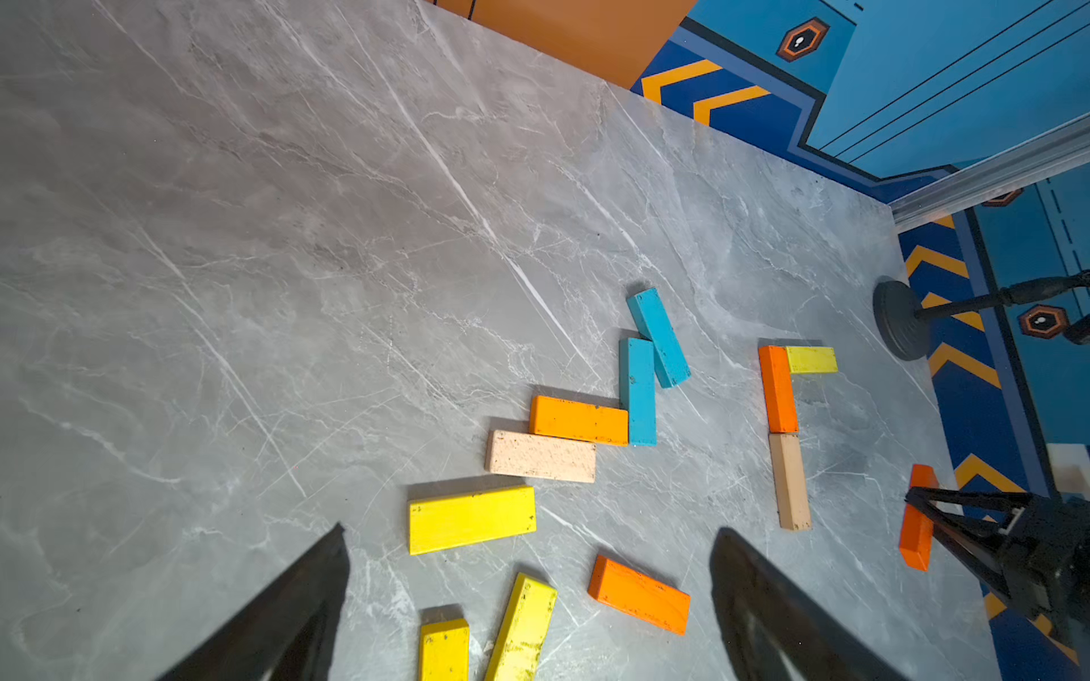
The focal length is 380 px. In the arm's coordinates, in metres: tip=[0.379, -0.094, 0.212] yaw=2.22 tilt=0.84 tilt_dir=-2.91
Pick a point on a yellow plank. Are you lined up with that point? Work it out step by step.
Yellow plank: at (444, 639)
Where the gripper would land if lowered straight down: (420, 488)
Gap right in the picture ≈ 0.019 m
Gap up in the picture ≈ -0.082 m
Picture right, in the arm's axes = (cos(yaw), sin(yaw)) = (cos(2.22), sin(2.22)) = (-0.605, 0.797)
Picture up, in the arm's axes = (-sin(yaw), cos(yaw)) = (-0.797, -0.605)
Move = gap right * picture right + gap up * picture up = 0.019 * (-0.605, 0.797) + (-0.082) * (-0.797, -0.605) = (0.054, 0.065) m
Goal = tip + move = (0.379, -0.094) + (0.054, 0.065) = (0.433, -0.029) m
Distance to move = sqrt(0.054^2 + 0.065^2) = 0.085 m
Lined up (within 0.02 m)? 0.085 >= 0.02, so no
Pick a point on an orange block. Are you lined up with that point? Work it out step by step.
Orange block: at (626, 589)
Where the gripper would land if lowered straight down: (420, 488)
Gap right in the picture ≈ 0.158 m
Gap up in the picture ≈ -0.073 m
Picture right, in the arm's axes = (cos(yaw), sin(yaw)) = (cos(2.22), sin(2.22)) = (-0.605, 0.797)
Picture up, in the arm's axes = (-sin(yaw), cos(yaw)) = (-0.797, -0.605)
Move = gap right * picture right + gap up * picture up = 0.158 * (-0.605, 0.797) + (-0.073) * (-0.797, -0.605) = (-0.037, 0.170) m
Goal = tip + move = (0.379, -0.094) + (-0.037, 0.170) = (0.342, 0.076) m
Distance to move = sqrt((-0.037)^2 + 0.170^2) = 0.174 m
Lined up (within 0.02 m)? 0.174 >= 0.02, so no
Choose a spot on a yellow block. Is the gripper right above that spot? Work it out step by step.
Yellow block: at (448, 521)
Where the gripper would land if lowered straight down: (420, 488)
Gap right in the picture ≈ 0.017 m
Gap up in the picture ≈ -0.018 m
Picture right, in the arm's axes = (cos(yaw), sin(yaw)) = (cos(2.22), sin(2.22)) = (-0.605, 0.797)
Picture up, in the arm's axes = (-sin(yaw), cos(yaw)) = (-0.797, -0.605)
Move = gap right * picture right + gap up * picture up = 0.017 * (-0.605, 0.797) + (-0.018) * (-0.797, -0.605) = (0.004, 0.024) m
Goal = tip + move = (0.379, -0.094) + (0.004, 0.024) = (0.383, -0.070) m
Distance to move = sqrt(0.004^2 + 0.024^2) = 0.024 m
Lined up (within 0.02 m)? 0.024 >= 0.02, so no
